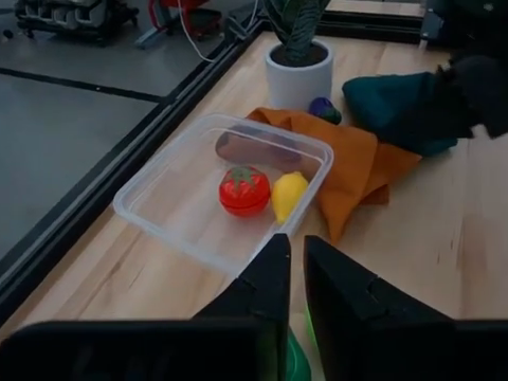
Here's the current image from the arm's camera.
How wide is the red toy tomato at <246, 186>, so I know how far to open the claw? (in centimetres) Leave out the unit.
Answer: 5.1
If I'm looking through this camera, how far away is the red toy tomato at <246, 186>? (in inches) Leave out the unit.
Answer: 13.6
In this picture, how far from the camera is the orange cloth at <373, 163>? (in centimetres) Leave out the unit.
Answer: 36.2
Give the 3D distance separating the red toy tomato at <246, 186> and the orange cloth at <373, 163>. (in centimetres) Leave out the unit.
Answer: 13.7
